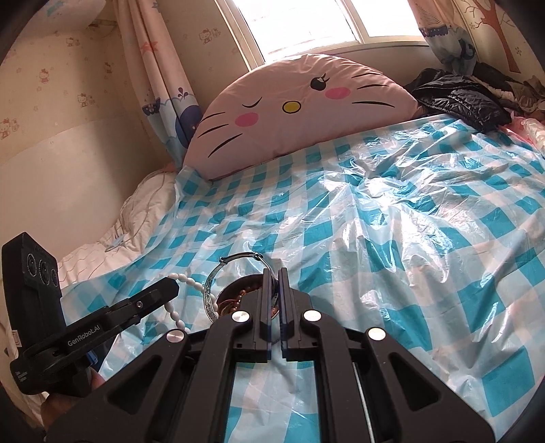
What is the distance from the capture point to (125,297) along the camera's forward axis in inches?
15.96

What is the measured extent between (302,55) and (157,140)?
1.00m

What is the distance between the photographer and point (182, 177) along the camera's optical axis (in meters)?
0.84

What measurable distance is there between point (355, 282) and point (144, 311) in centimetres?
22.6

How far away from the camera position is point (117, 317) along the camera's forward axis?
0.10m

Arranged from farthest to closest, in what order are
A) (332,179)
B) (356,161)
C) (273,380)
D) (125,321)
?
(356,161), (332,179), (273,380), (125,321)

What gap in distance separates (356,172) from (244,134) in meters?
0.49

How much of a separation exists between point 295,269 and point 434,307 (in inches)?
8.43

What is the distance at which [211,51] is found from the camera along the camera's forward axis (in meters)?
0.84

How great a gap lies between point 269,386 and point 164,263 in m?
0.46

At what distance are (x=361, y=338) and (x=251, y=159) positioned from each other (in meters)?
0.87

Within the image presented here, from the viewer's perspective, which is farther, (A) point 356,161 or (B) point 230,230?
(A) point 356,161

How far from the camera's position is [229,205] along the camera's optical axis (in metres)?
0.69

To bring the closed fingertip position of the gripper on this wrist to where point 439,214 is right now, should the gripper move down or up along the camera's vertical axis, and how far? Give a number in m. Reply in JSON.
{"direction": "up", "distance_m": 0.049}

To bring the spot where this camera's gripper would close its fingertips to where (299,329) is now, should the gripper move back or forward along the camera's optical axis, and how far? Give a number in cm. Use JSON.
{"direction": "back", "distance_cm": 5.4}

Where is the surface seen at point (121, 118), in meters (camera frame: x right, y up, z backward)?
(-0.910, 0.628, -0.923)

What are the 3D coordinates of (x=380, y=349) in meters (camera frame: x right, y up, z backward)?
(0.039, -0.045, -0.056)

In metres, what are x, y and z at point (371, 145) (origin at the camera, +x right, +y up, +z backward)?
(0.336, 0.253, -0.609)

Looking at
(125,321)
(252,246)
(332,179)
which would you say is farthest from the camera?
(332,179)

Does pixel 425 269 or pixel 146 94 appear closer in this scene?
pixel 425 269

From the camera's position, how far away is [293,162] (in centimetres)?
77.1

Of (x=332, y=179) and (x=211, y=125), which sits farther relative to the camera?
(x=211, y=125)

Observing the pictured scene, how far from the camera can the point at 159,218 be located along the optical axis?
702mm

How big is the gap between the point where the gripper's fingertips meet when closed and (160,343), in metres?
0.08

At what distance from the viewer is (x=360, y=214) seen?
33.9 centimetres

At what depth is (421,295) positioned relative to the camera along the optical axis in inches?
7.09

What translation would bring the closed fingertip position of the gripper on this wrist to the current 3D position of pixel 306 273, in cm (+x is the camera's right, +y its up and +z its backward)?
(5.1, -3.9, -16.9)
